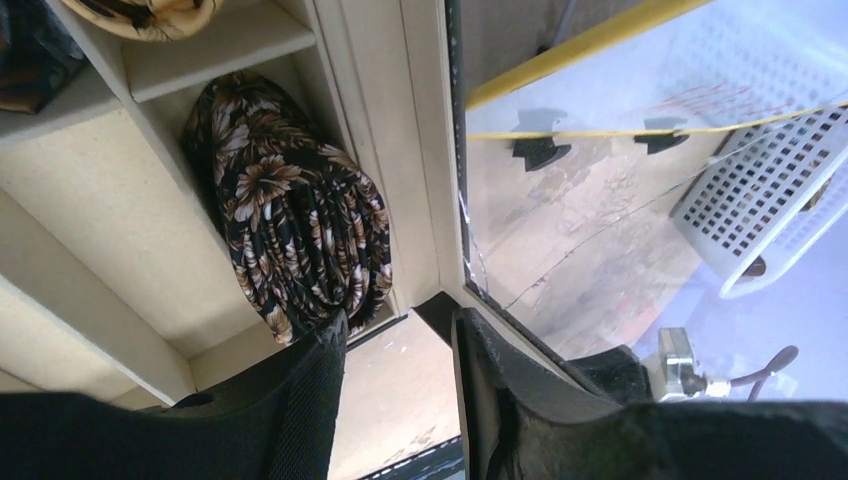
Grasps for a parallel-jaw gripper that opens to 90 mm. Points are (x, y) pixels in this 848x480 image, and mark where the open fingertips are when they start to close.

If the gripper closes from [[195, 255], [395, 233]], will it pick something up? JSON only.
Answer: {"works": true}

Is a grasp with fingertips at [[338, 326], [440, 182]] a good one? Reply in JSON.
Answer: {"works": false, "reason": "slips"}

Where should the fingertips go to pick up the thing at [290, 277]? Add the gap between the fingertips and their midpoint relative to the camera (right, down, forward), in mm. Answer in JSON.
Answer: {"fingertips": [[201, 280], [396, 214]], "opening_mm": 85, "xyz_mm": [-50, 0, 179]}

